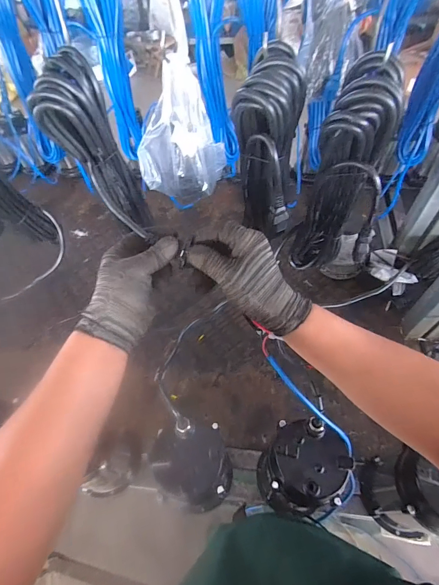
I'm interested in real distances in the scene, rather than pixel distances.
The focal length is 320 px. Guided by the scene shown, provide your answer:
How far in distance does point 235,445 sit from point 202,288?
472 millimetres

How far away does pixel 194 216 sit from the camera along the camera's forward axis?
3.886 ft

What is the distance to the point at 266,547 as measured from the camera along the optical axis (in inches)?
15.09

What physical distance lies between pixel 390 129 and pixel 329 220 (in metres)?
0.165

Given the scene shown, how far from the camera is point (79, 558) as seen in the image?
4.230 feet

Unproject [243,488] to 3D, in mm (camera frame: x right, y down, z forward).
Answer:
(51, 417, 687)

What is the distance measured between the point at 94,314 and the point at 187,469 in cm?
29.4

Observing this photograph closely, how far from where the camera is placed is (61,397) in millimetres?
317

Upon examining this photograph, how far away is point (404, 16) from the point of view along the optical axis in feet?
1.796

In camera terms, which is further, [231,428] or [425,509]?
[231,428]

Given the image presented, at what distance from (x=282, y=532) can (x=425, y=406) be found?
248 millimetres

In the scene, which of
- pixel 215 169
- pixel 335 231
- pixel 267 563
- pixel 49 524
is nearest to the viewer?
pixel 49 524

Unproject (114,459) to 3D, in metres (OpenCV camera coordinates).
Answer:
(-0.230, 0.366, 0.710)

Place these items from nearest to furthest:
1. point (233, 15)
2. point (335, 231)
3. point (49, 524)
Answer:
1. point (49, 524)
2. point (335, 231)
3. point (233, 15)

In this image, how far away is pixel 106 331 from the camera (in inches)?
13.55

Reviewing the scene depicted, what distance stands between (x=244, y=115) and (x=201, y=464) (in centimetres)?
47.7

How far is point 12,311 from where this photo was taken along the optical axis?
1018 millimetres

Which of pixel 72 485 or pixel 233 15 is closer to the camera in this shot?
pixel 72 485

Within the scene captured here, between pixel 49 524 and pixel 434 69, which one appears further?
pixel 434 69

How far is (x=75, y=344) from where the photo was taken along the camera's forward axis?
34.1 cm

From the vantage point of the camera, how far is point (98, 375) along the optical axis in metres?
0.343

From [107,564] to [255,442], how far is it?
1117mm

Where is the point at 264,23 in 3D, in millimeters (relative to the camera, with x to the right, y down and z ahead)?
(80, -483, 581)
